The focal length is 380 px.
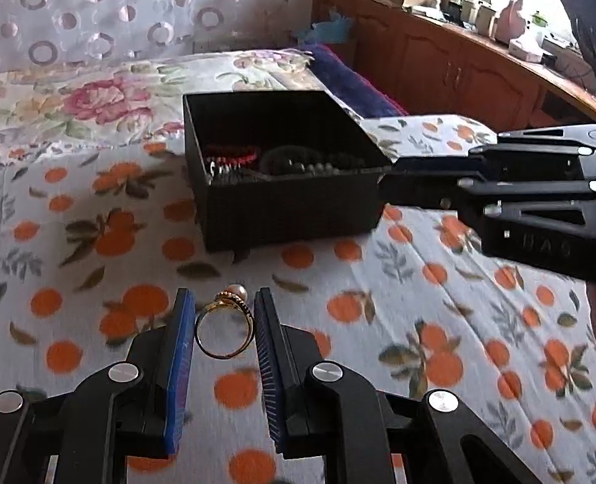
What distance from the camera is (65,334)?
0.179 meters

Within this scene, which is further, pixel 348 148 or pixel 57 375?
pixel 348 148

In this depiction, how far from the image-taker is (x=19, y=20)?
1273 mm

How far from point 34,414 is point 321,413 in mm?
59

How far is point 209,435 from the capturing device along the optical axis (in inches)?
6.33

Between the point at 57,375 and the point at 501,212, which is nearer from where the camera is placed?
the point at 501,212

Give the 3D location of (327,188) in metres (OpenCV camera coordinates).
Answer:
(0.019, -0.033, 0.234)

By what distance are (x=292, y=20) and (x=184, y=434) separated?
2331mm

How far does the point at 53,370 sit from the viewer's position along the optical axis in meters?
0.162

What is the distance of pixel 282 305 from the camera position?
224mm

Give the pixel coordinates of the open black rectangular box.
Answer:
(282, 169)

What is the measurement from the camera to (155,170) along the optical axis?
11.72 inches

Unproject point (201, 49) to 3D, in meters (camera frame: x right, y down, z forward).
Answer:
(-0.518, -1.096, 1.919)

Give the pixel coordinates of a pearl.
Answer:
(224, 329)

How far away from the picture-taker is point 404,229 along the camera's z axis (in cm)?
29.1

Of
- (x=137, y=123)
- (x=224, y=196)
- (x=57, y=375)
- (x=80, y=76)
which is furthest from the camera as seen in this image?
(x=80, y=76)

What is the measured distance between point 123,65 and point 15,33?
0.931 meters

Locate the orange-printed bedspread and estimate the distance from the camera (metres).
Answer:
(10, 280), 0.193 metres

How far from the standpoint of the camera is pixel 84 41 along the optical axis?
1549 millimetres

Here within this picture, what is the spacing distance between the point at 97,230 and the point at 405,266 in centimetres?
21.8
